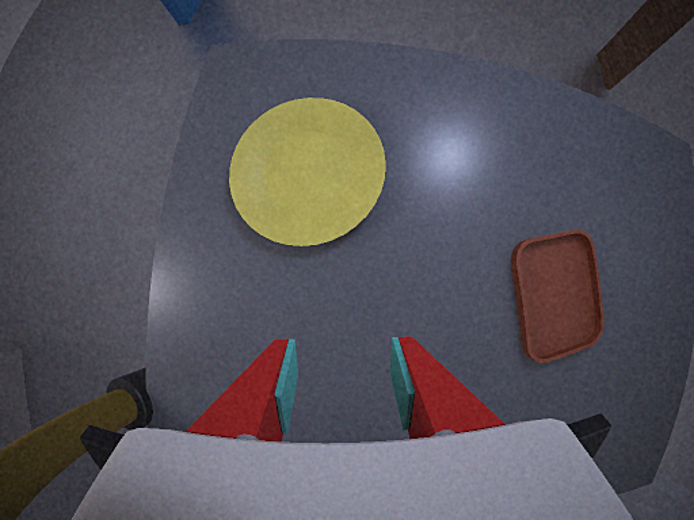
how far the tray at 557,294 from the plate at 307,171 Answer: Approx. 37.6 centimeters.
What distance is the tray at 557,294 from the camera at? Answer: Approx. 37.1 centimeters.
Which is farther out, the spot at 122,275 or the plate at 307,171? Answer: The spot at 122,275.
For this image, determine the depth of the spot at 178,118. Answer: Approx. 143.0 centimeters.
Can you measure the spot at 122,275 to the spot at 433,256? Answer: Approx. 162.3 centimeters.
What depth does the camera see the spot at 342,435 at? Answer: Approx. 38.0 centimeters.
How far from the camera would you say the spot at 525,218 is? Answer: Approx. 38.4 centimeters.
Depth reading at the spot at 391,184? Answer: Approx. 39.8 centimeters.
